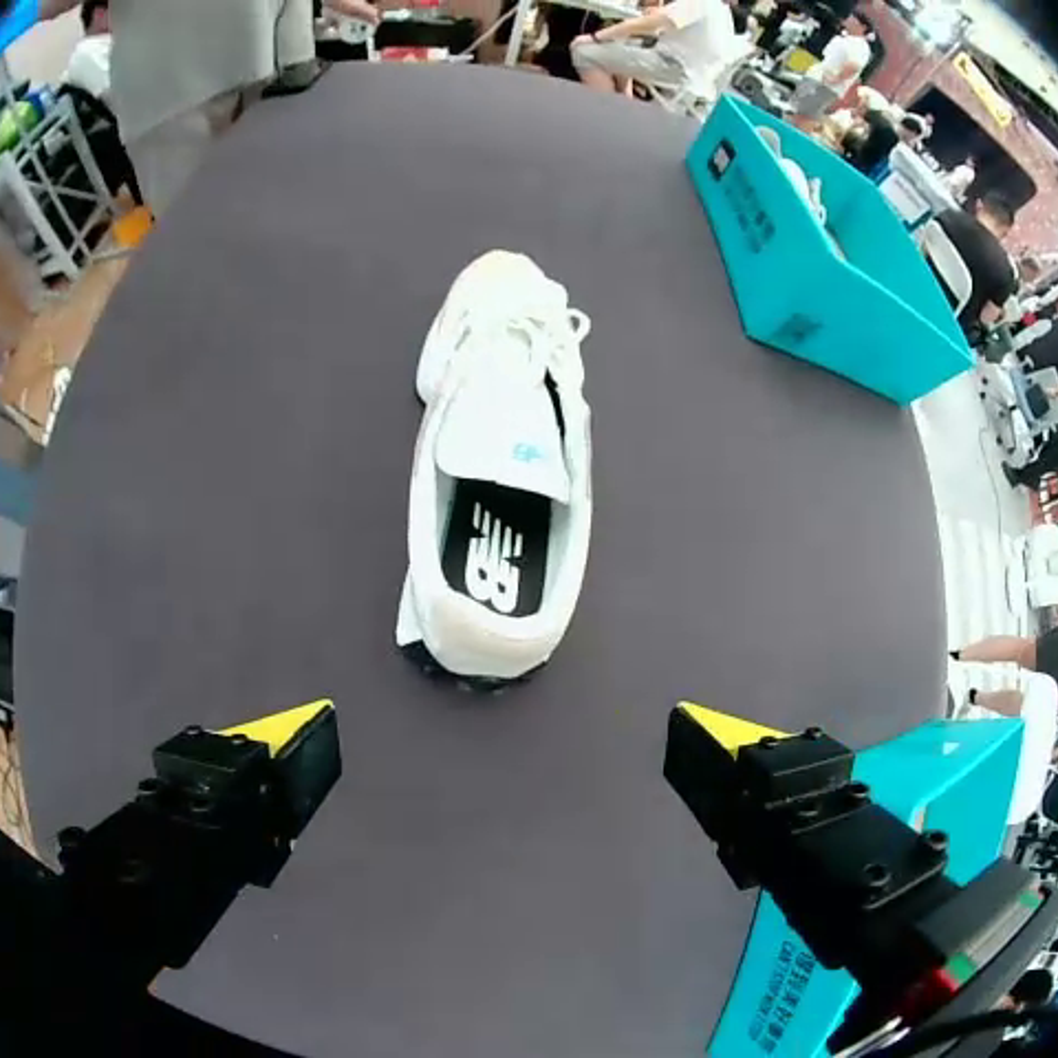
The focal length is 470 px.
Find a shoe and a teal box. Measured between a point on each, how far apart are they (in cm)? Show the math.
Shoe: at (501, 474), depth: about 20.6 cm
Teal box: at (849, 298), depth: about 29.2 cm
Gap in the image plane: about 36.8 cm
Depth gap = 29.2 - 20.6 = 8.6 cm
Total distance = sqrt(gap in the image plane^2 + depth gap^2) = sqrt(36.8^2 + 8.6^2) = 37.8 cm
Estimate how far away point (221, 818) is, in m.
0.058
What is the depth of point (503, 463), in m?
0.207
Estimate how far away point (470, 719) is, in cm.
27.4
